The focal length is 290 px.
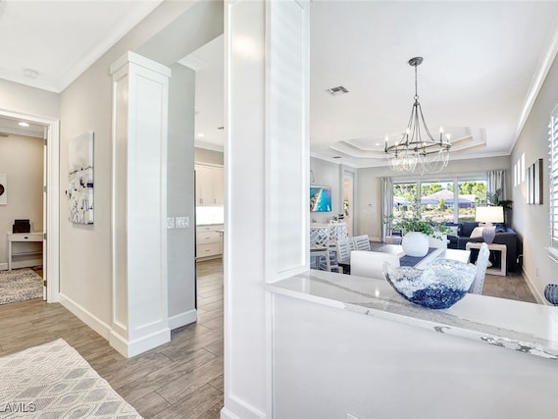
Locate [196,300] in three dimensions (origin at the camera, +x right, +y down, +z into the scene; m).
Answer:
(-0.98, 1.09, 3.45)

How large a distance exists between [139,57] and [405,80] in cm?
286

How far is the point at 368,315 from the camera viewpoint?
110cm

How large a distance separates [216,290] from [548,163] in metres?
4.24

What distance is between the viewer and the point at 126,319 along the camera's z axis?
2.38 metres

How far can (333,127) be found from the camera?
5487 mm

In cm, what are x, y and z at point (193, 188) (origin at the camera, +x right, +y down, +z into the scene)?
(-90, -22, 306)

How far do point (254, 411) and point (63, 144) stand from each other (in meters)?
3.69

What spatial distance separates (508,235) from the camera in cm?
536

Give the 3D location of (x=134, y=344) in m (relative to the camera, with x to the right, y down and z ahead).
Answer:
(-1.19, 1.12, 2.38)

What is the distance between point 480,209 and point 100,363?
7.38m

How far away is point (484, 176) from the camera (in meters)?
8.06

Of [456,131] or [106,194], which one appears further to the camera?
[456,131]

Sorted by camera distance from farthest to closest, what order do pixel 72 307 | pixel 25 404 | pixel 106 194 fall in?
pixel 72 307 > pixel 106 194 > pixel 25 404

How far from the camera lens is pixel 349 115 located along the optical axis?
15.6 feet

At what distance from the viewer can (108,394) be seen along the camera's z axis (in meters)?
1.88

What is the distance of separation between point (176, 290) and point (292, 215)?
191 centimetres

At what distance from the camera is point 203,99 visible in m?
4.05

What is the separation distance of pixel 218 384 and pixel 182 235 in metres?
1.45

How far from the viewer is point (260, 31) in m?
1.52

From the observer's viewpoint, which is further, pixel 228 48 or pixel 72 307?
pixel 72 307

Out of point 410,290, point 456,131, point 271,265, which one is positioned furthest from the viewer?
point 456,131

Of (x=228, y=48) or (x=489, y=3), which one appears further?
(x=489, y=3)
